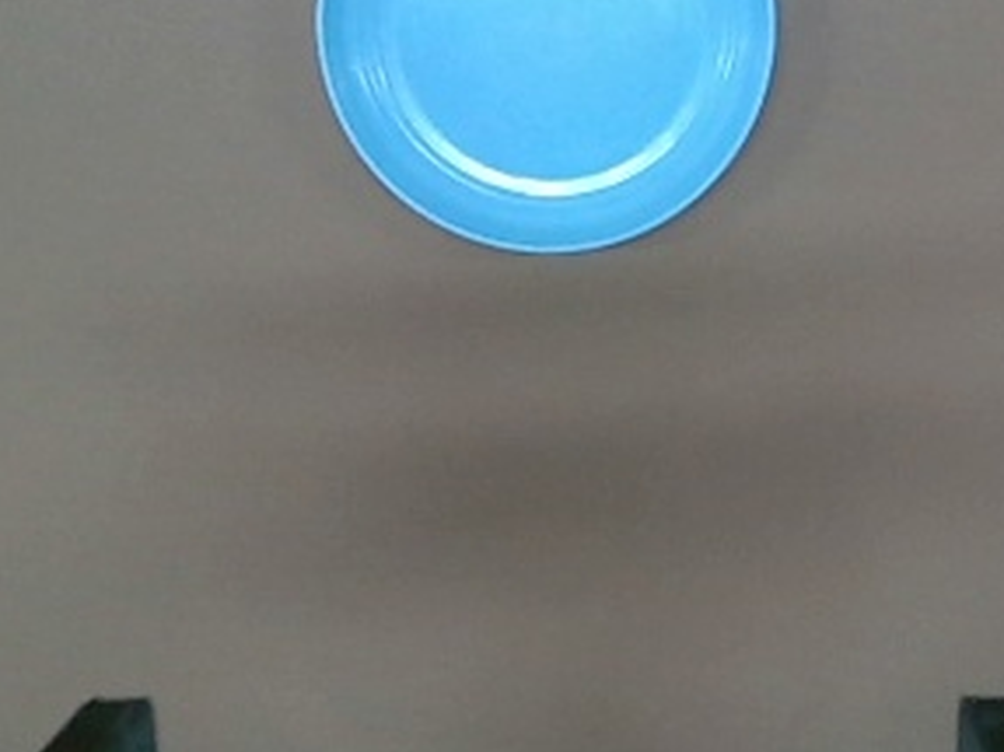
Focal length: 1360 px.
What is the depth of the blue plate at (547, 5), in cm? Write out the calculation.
True size: about 19.7 cm
Edges: (320, 22), (774, 22)
Size in the image = 774 - 320 = 454 px
Depth = focal length * true size / size in the image = 1360 * 19.7 / 454 = 59.0 cm
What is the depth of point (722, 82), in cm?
60.1
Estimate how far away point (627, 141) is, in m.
0.613
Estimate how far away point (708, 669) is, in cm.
66.9
